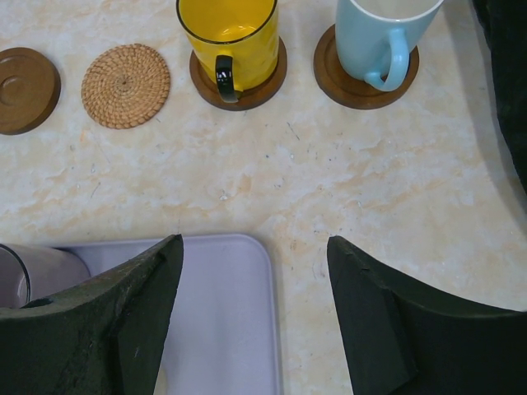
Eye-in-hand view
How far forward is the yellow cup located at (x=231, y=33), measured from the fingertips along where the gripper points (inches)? 11.3in
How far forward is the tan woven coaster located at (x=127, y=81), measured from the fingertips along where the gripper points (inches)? 10.4in
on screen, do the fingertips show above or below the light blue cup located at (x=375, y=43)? below
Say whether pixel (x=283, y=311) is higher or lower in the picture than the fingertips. lower
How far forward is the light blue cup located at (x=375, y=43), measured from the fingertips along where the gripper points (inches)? 7.2in
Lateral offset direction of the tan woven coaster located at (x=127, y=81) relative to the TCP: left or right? left
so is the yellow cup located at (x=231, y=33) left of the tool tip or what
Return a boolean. true
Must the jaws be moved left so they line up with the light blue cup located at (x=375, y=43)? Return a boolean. false
